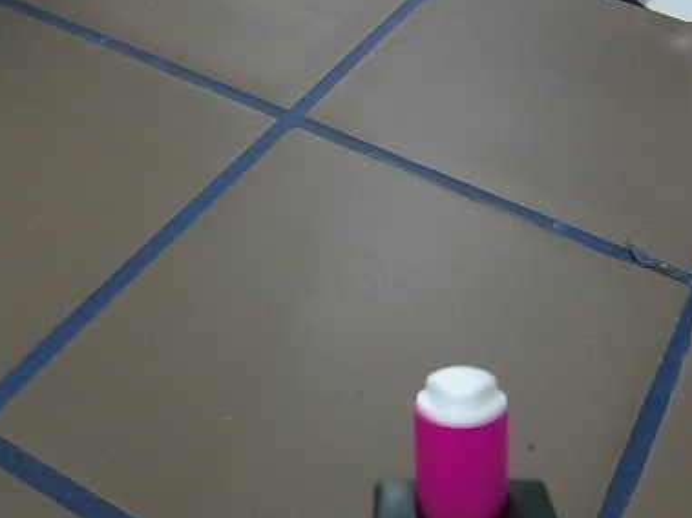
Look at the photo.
Along the camera's viewing axis, the surface at (221, 24) is 559 mm out.
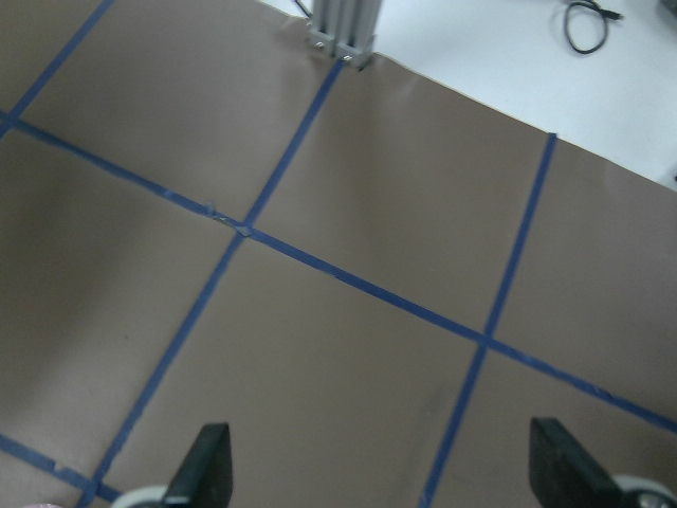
Along the camera's viewing axis, the surface at (302, 290) is 440 mm out.
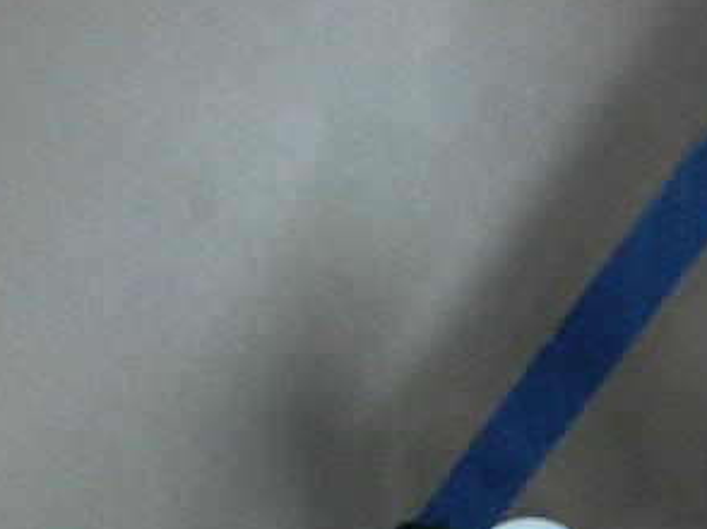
Along the camera's viewing axis, the surface at (422, 453) is 162 mm out.
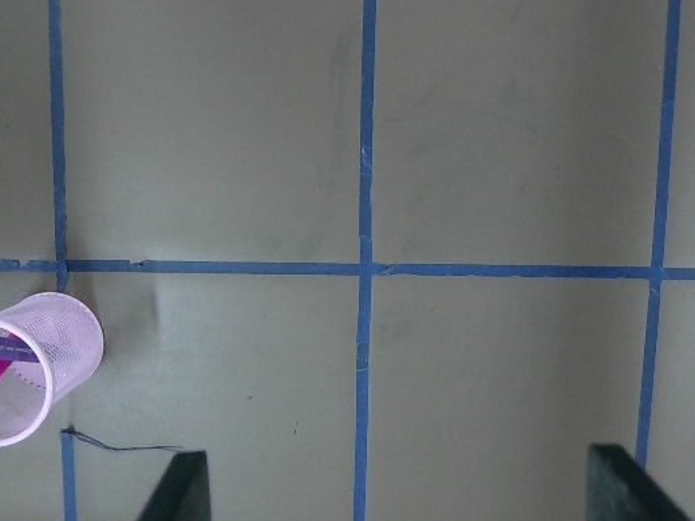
Along the camera's viewing axis, the surface at (79, 352) is 470 mm out.
